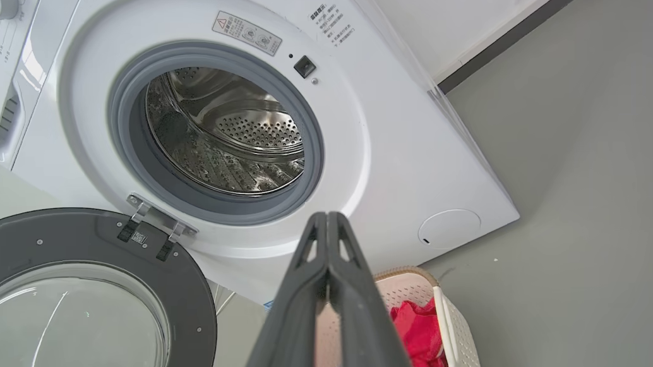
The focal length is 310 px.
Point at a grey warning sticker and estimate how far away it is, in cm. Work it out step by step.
Pixel: (246, 33)
Edge pixels: (215, 19), (279, 47)
Span in the image = sqrt((279 - 215)**2 + (47 - 19)**2) = 70 px
Real span ~ 8.1 cm
Distance = focal length * real span / span in the image = 310 * 8.1 / 70 = 35.9 cm
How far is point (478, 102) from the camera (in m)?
0.874
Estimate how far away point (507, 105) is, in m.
0.789
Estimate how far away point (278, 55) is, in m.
0.404
